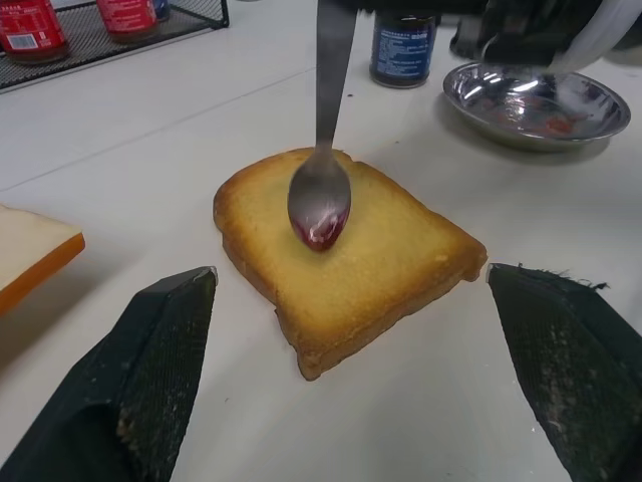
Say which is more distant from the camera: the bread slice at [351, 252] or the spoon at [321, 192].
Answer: The bread slice
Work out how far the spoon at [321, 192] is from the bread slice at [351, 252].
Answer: Approx. 1.6 in
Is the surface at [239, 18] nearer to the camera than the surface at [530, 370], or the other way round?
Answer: The surface at [530, 370]
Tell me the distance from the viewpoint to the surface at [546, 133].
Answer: Approx. 12.3 in
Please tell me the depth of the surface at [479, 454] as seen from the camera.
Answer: Approx. 5.8 in
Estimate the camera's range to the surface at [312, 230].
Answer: Approx. 6.8 in
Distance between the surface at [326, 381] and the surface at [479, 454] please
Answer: Approx. 2.5 in
